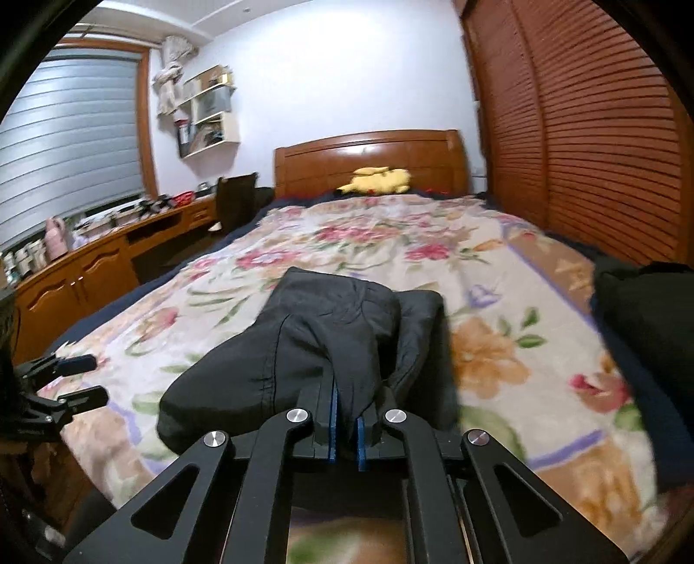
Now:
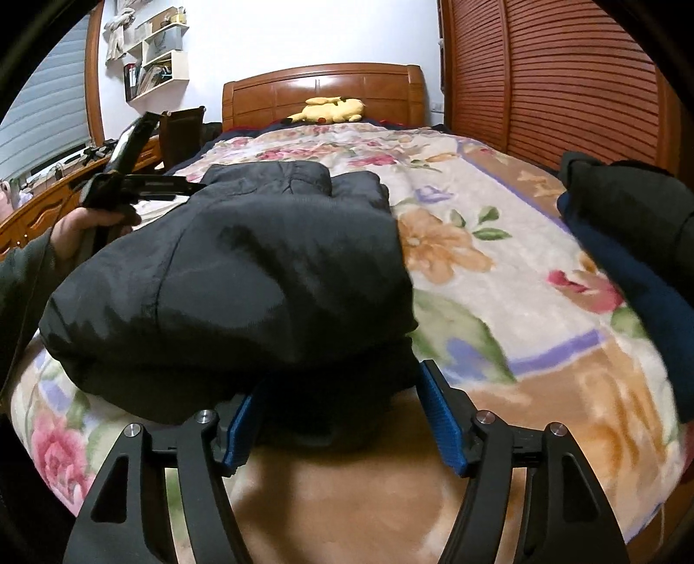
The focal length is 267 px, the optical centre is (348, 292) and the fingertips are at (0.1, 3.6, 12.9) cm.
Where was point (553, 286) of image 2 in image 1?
[574, 392]
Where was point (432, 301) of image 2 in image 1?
[481, 417]
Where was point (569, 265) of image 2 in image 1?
[591, 368]
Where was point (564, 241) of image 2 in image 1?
[590, 342]
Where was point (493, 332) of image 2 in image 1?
[521, 439]
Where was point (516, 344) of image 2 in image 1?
[536, 447]
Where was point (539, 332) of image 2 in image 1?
[555, 437]
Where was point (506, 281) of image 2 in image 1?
[537, 391]
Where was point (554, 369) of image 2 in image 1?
[559, 464]
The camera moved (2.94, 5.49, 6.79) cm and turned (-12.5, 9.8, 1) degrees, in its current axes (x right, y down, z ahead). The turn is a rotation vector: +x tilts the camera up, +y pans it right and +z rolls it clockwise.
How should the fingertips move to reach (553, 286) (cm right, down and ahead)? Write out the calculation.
Same point in image 1: (574, 392)
Lens distortion: too large to triangulate
Estimated depth ≈ 16.1 cm
Right of the camera ≈ 15.8 cm
Down from the camera ≈ -0.5 cm
Offset = (right, down, depth) - fingertips = (15.8, -0.5, 16.1) - (0.1, 3.6, 12.9) = (15.7, -4.1, 3.2) cm
If I closed now, would that point be between the fingertips? no
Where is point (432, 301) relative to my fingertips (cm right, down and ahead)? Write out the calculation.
Same point in image 1: (481, 417)
Lens distortion: too large to triangulate
Estimated depth ≈ 16.1 cm
Right of the camera ≈ 5.3 cm
Down from the camera ≈ 0.5 cm
Offset = (right, down, depth) - fingertips = (5.3, 0.5, 16.1) - (0.1, 3.6, 12.9) = (5.2, -3.1, 3.2) cm
If I closed now, would that point be between the fingertips? no
